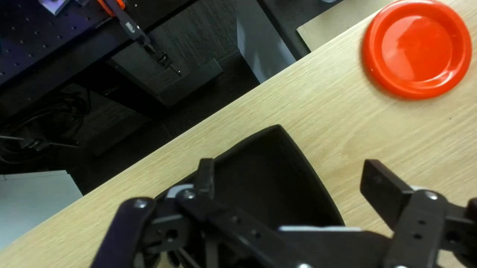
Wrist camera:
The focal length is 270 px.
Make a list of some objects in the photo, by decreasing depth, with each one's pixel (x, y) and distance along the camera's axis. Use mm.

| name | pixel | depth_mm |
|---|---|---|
| black cable | [60, 115] | 577 |
| black perforated metal board | [29, 33] | 416 |
| black tray | [266, 175] | 353 |

